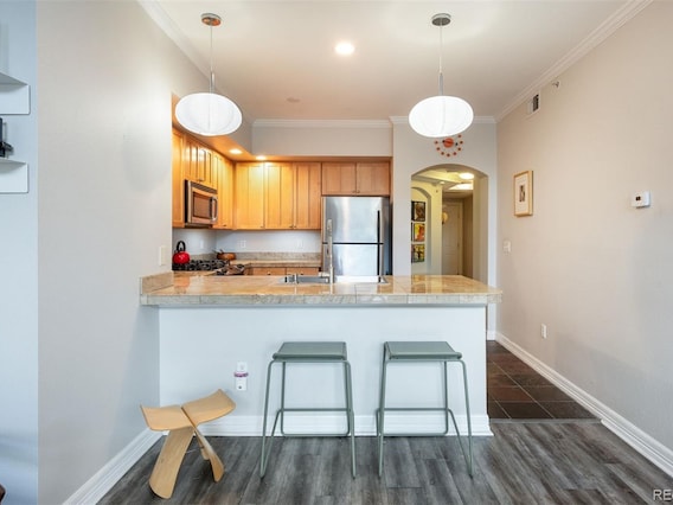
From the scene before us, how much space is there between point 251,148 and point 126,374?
325 centimetres

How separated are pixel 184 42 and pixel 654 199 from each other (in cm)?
315

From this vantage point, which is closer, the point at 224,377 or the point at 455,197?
the point at 224,377

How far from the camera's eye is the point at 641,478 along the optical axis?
187 centimetres

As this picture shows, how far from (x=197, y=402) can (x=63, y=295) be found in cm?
84

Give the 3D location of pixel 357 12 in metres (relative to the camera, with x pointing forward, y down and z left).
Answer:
(2.36, -1.49, -0.13)

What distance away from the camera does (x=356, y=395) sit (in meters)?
2.35

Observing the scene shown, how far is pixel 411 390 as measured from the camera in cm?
234

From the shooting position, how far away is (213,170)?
4290mm

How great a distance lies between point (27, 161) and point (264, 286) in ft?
4.40

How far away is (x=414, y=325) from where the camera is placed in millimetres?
2321

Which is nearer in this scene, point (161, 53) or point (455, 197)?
point (161, 53)

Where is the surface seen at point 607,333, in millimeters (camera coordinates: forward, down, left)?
(2439, 536, -1790)

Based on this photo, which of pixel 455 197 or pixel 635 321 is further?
pixel 455 197

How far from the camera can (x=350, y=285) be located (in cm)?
252

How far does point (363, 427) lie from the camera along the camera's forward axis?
234cm

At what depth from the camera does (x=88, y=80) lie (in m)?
1.76

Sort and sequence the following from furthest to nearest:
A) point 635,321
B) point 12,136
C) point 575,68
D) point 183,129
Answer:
point 183,129 > point 575,68 > point 635,321 > point 12,136

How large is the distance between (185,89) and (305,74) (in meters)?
0.99

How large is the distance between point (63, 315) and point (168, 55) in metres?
1.84

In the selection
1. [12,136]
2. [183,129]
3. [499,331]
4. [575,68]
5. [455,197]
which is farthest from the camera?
[455,197]

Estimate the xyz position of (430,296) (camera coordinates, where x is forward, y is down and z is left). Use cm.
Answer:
(211, 25, -53)

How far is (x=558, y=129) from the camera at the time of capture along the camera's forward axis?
120 inches
